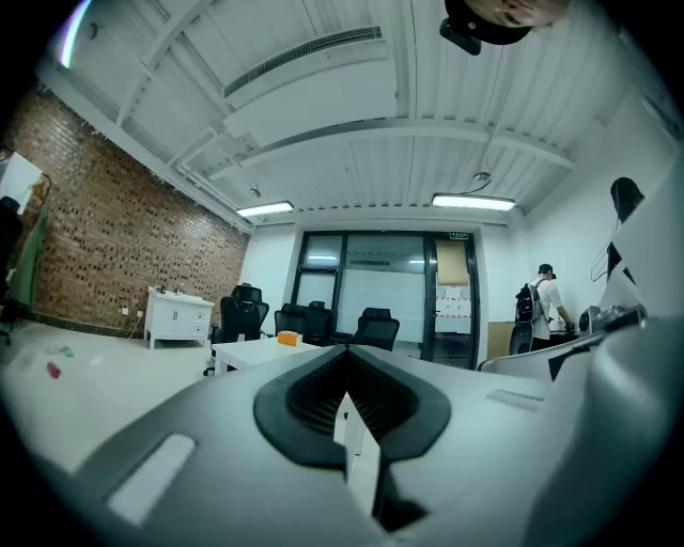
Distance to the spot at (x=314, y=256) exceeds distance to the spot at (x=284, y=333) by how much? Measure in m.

2.28

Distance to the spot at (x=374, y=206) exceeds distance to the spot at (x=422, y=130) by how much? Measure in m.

1.64

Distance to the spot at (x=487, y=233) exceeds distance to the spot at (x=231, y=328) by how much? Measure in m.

0.84

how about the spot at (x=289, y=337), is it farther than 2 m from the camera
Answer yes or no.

no

